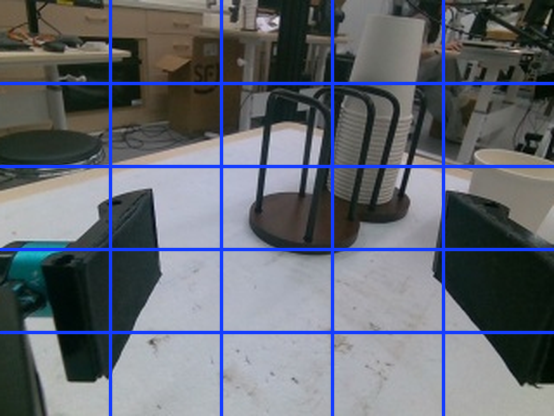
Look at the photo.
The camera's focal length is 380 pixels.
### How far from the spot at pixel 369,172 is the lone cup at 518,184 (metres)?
My estimate is 0.13 metres.

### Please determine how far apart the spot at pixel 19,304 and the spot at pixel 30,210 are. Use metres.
My estimate is 0.33 metres.

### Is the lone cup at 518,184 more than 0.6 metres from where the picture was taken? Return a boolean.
false

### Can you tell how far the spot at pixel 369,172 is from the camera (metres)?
Somewhere near 0.38 metres.

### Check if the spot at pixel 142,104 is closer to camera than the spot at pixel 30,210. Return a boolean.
false

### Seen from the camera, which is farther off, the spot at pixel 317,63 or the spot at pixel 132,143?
The spot at pixel 317,63 is farther.

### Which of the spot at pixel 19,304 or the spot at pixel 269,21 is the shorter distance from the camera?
The spot at pixel 19,304, by the look of it.

